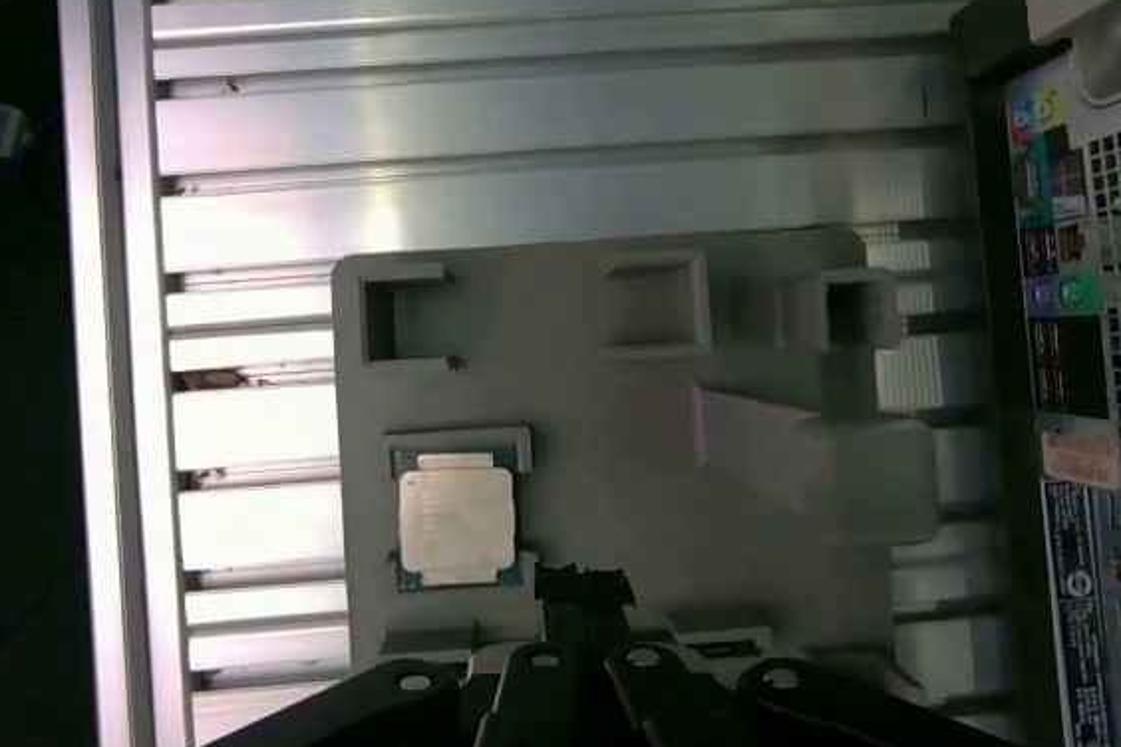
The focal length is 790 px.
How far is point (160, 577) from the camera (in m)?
0.310
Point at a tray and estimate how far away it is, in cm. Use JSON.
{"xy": [696, 509], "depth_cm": 31.4}
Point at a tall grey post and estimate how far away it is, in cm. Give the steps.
Location: (813, 449)
Endpoints: (806, 520), (821, 416)
Size in pixels = sqrt((821 - 806)^2 + (520 - 416)^2) = 105 px
Real size: about 2.5 cm
Depth = focal length * real size / size in pixels = 790 * 2.5 / 105 = 18.8 cm
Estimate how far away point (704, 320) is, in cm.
27.8
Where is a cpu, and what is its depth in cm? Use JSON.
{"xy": [456, 521], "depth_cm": 29.5}
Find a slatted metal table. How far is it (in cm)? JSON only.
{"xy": [535, 74], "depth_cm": 32.5}
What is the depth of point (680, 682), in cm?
10.5
